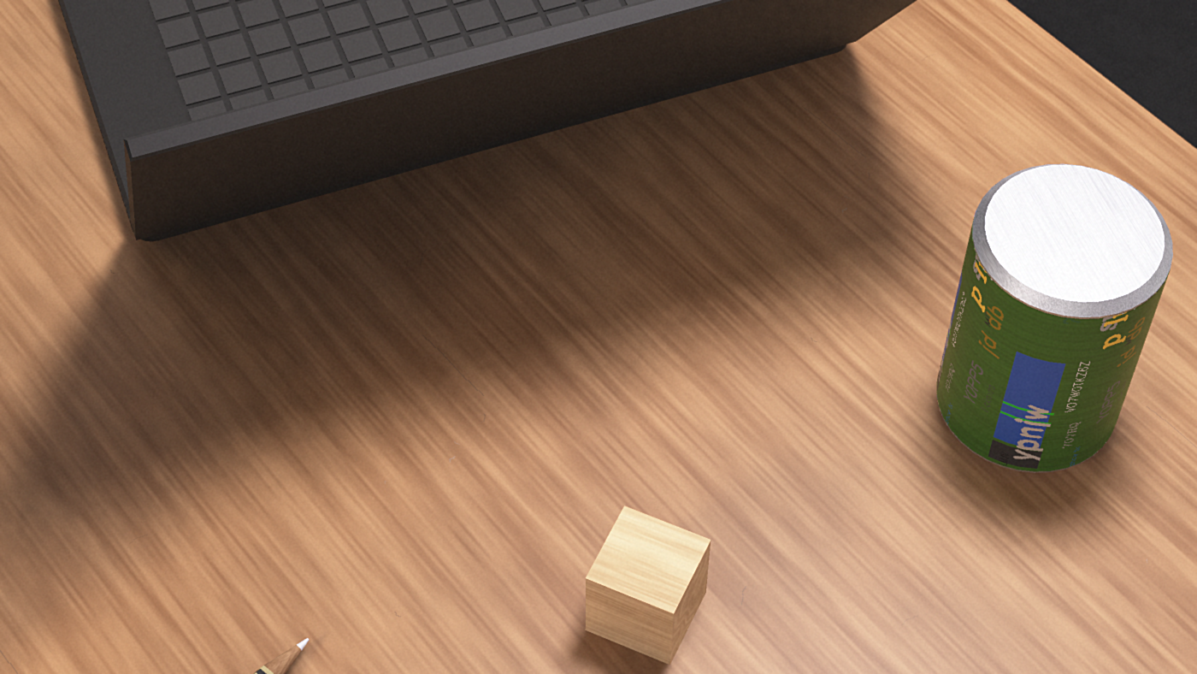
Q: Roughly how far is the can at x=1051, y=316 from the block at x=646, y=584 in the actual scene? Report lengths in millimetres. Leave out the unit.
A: 176
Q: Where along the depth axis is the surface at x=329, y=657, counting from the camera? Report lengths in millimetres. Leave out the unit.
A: 803
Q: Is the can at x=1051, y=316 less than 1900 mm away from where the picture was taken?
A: yes
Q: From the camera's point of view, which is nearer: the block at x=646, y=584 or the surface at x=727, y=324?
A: block at x=646, y=584
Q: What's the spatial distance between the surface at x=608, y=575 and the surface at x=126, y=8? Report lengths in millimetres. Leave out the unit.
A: 392
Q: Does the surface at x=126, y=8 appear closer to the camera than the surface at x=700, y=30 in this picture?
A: no
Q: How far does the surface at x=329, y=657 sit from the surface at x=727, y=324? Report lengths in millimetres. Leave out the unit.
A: 222
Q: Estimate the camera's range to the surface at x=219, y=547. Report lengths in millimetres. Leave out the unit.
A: 831
